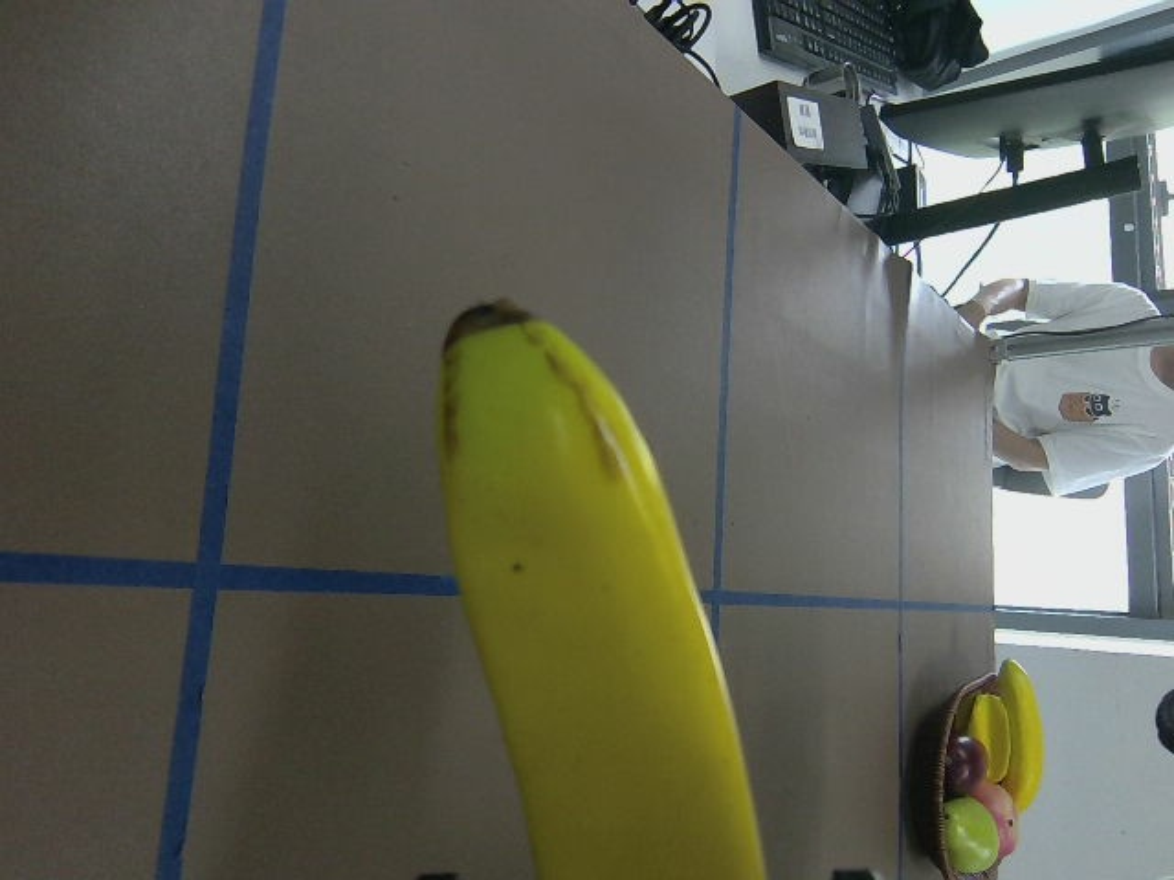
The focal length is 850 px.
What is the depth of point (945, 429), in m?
1.10
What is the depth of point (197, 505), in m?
0.33
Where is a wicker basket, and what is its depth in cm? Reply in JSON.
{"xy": [927, 759], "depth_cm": 94.8}
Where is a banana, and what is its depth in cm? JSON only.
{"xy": [1024, 769], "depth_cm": 100.1}
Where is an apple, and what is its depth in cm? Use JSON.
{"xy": [967, 761], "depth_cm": 91.5}
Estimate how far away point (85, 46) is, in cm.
30.7
